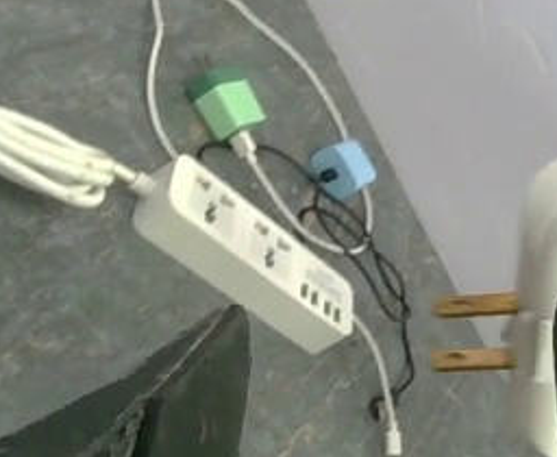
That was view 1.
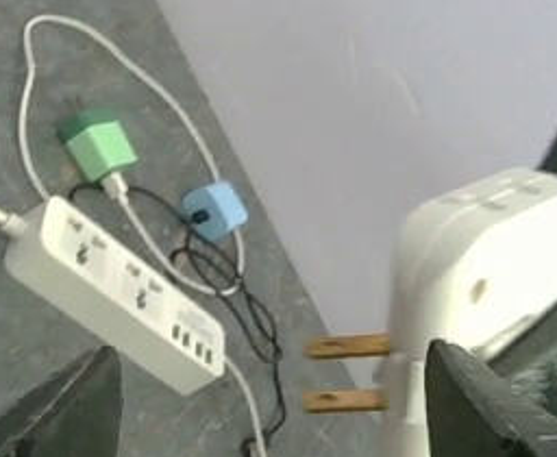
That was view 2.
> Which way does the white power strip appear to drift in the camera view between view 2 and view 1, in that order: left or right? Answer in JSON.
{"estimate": "right"}
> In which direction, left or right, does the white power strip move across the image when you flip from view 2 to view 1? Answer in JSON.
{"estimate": "right"}
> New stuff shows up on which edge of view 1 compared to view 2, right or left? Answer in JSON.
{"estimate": "left"}
